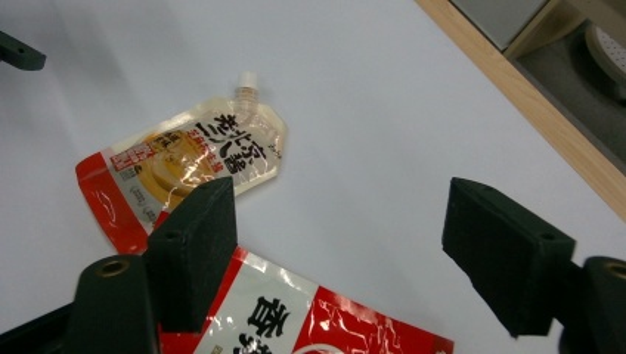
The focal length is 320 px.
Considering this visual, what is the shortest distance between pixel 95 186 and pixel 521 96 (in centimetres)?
47.7

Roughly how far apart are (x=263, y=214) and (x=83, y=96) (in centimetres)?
18.9

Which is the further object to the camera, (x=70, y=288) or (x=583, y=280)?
(x=70, y=288)

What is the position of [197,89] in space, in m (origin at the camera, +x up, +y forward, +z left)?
(0.082, 0.300, 0.108)

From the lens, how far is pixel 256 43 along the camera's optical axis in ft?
1.12

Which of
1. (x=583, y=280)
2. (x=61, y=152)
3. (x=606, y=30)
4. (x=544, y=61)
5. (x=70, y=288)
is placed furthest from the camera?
(x=544, y=61)

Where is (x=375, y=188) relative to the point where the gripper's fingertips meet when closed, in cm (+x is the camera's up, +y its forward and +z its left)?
(-0.4, 17.4, -4.8)

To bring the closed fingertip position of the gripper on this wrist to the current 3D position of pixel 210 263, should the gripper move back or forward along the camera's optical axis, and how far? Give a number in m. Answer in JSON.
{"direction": "back", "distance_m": 0.036}

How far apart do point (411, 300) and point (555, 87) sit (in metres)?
1.59

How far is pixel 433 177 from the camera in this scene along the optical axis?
0.30m

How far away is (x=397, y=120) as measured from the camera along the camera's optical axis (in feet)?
1.08

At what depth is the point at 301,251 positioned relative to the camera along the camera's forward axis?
9.77 inches

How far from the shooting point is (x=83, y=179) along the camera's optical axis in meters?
0.23

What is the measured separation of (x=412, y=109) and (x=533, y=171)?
0.459ft

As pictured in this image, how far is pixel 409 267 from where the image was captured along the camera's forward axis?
258mm

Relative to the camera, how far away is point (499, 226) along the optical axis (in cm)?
7.5

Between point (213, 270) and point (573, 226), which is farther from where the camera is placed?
point (573, 226)

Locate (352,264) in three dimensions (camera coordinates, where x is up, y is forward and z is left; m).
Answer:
(-0.069, 0.251, -0.031)

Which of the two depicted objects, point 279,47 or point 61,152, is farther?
point 279,47

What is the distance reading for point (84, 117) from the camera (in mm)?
266

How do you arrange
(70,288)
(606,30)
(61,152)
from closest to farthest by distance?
1. (70,288)
2. (61,152)
3. (606,30)

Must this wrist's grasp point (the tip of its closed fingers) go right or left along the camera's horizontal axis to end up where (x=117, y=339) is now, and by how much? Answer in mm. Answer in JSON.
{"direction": "left", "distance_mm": 38}

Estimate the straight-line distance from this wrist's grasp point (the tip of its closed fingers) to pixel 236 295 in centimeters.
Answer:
13.7

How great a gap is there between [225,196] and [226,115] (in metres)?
0.21

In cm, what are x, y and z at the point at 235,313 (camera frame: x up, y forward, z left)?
(-8.9, 20.8, 5.0)

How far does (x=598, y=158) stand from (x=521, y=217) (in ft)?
1.42

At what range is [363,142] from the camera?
307 mm
